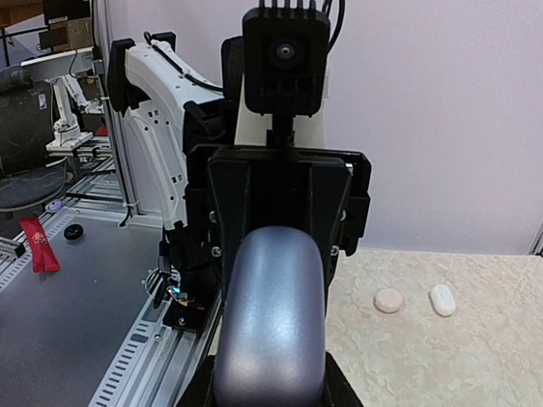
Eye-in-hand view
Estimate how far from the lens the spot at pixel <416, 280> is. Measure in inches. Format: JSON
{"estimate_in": 22.5}
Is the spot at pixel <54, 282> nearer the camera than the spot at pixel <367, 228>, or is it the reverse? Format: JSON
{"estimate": "spot at pixel <54, 282>"}
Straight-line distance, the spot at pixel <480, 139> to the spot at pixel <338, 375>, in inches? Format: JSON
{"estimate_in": 25.4}
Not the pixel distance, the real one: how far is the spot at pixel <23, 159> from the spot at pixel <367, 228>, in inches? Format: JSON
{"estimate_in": 84.2}
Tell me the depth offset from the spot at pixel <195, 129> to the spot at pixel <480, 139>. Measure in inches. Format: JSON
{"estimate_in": 10.3}
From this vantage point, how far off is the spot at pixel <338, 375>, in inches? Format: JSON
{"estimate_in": 3.0}
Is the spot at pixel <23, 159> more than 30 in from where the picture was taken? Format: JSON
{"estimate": true}
